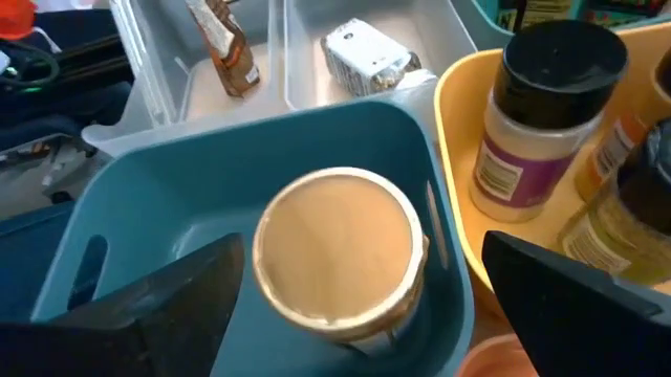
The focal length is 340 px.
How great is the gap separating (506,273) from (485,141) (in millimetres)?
100

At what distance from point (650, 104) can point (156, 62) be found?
368 millimetres

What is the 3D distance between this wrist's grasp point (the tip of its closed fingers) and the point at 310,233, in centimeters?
3.0

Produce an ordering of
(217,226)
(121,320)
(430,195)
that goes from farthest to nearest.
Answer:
(217,226) → (430,195) → (121,320)

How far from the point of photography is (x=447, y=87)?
187mm

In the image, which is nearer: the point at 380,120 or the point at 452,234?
the point at 452,234

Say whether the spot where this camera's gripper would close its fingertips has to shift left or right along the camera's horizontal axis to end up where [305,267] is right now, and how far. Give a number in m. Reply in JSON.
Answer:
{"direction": "left", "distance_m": 0.021}

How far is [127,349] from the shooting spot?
0.177 ft

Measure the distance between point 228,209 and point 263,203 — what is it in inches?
1.16

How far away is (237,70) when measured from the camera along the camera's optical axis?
1.022ft

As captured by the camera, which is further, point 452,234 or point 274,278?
point 452,234

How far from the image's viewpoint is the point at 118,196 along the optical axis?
0.720 ft

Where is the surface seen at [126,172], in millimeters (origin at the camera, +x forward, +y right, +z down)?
(220, -133, -11)

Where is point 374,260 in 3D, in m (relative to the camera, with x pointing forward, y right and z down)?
(0.123, 0.015, 0.026)

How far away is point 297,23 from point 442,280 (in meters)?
0.27

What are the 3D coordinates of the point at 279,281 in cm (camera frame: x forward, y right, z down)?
(12.3, -1.9, 3.3)

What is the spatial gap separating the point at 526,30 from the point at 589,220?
3.58 inches

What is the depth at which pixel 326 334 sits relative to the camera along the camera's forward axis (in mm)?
114

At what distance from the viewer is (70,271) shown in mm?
187

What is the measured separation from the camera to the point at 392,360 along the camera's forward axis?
7.54 inches

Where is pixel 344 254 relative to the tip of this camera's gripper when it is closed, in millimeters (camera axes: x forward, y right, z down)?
(18, -6, 6)

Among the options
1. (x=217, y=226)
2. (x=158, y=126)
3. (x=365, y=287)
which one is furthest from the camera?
(x=158, y=126)

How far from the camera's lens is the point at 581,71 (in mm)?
133

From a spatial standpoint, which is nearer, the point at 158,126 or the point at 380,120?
the point at 380,120

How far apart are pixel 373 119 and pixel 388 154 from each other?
1.06 inches

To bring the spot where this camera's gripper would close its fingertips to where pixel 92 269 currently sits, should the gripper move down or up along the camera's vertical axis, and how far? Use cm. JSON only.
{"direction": "down", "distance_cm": 3.1}

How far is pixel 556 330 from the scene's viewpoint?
80 mm
